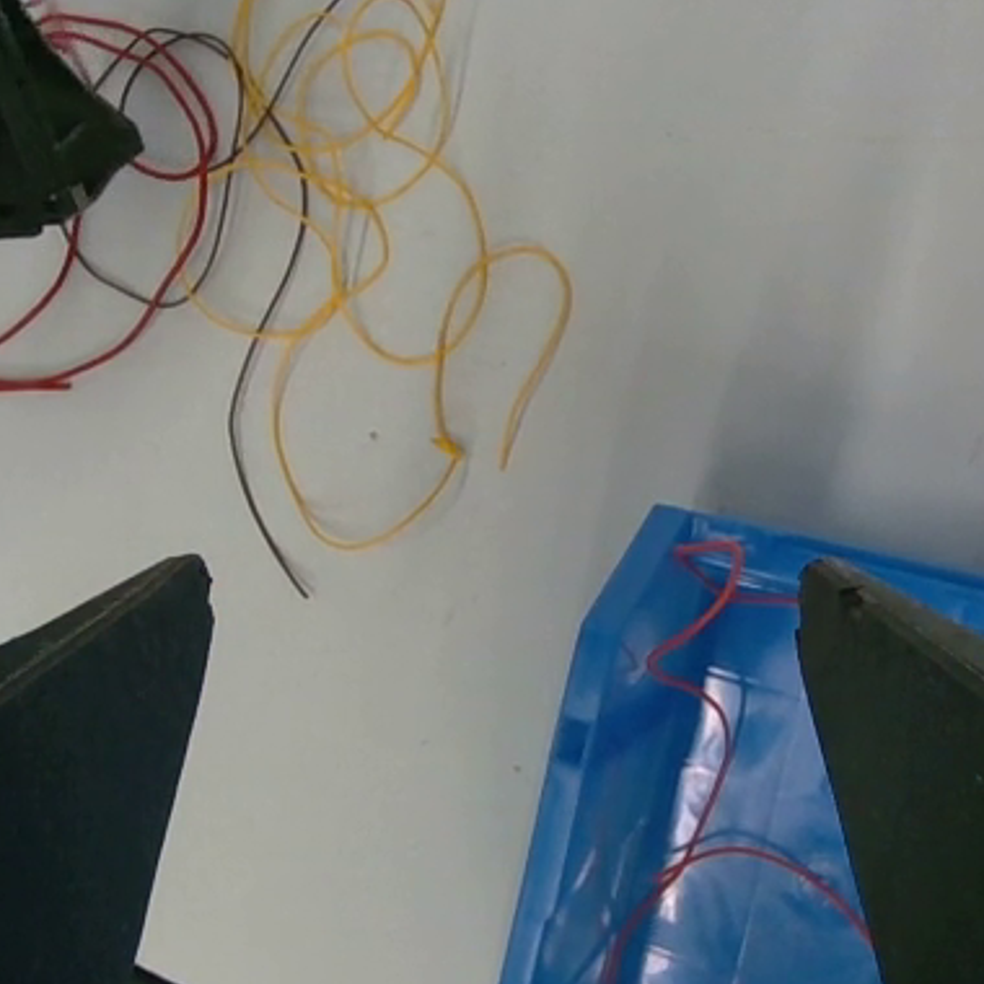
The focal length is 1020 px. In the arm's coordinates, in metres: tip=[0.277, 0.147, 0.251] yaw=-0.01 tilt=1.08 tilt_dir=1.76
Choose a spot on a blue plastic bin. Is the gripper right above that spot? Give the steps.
Blue plastic bin: at (741, 951)
Spot straight below the gripper: (713, 597)
Gap right in the image ≈ -0.003 m
Gap up in the image ≈ -0.121 m
Image right, in the arm's axes = (cos(yaw), sin(yaw)) = (cos(-0.01), sin(-0.01)) = (1.000, -0.010)
Image up, in the arm's axes = (-sin(yaw), cos(yaw)) = (0.010, 1.000)
Move = gap right × image right + gap up × image up = -0.003 × (1.000, -0.010) + (-0.121) × (0.010, 1.000) = (-0.004, -0.121) m
Goal = tip + move = (0.277, 0.147) + (-0.004, -0.121) = (0.273, 0.026) m
Length of the move = √((-0.004)² + (-0.121)²) = 0.121 m
Lined up (within 0.02 m)? 0.121 ≥ 0.02, so no
